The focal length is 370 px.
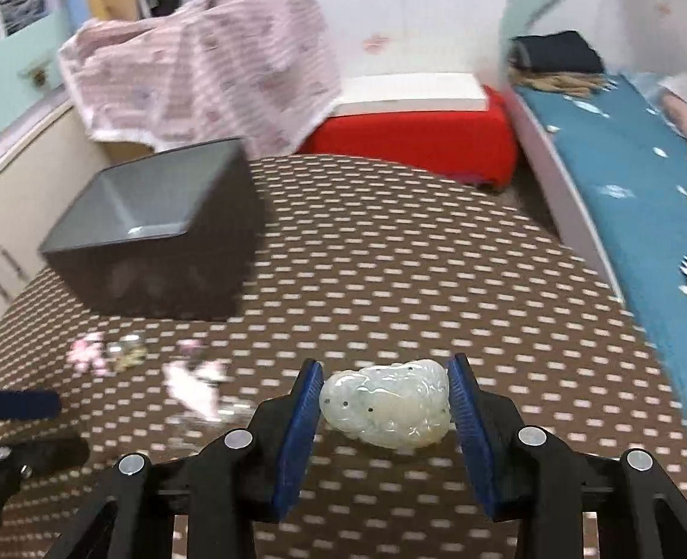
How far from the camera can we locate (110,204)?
26.4 centimetres

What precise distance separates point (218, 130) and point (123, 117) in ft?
1.035

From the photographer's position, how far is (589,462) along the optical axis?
0.061 m

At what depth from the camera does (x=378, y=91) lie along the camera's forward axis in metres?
1.210

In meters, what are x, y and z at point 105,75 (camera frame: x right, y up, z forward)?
(-0.632, 0.517, 0.695)

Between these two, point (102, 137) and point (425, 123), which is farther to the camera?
point (425, 123)

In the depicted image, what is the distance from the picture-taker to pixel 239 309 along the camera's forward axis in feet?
0.713

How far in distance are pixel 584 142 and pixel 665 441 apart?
935 millimetres

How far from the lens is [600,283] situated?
0.593 feet

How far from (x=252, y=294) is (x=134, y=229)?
0.161m

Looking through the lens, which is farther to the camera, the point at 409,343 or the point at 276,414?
the point at 409,343

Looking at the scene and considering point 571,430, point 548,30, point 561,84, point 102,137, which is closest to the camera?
point 571,430

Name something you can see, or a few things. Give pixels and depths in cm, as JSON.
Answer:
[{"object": "dark grey box", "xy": [150, 236], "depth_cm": 16.7}, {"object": "pale green carved jade pendant", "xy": [389, 409], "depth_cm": 11.2}, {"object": "red stool", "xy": [412, 135], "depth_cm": 117.3}, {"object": "pink checked cloth", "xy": [210, 64], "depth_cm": 68.4}, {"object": "dotted tablecloth", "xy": [418, 266], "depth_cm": 21.5}]

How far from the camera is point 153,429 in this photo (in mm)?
172

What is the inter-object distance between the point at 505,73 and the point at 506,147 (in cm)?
36.9

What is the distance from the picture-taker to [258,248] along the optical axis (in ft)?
0.804

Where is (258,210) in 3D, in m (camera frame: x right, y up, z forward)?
(-0.058, 0.046, 0.242)

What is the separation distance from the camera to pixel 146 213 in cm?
28.3
